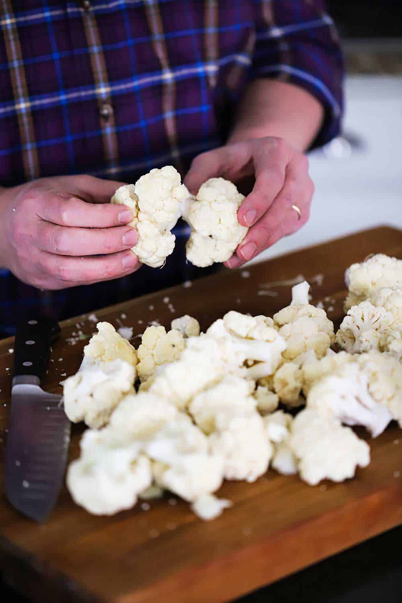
| distance camera to the knife located at 35,425 (inches) | 35 |
| the cauliflower located at 154,212 depth value (inches) | 38 |
| the knife located at 35,425 width, estimated (inches) | 2 |
| viewer distance to the cauliflower floret in hand located at 214,222 (inches) | 39 |
| depth reading for the black knife handle located at 33,345 (inches) | 39 |
| the cauliflower located at 154,212 - width (inches) | 3 |
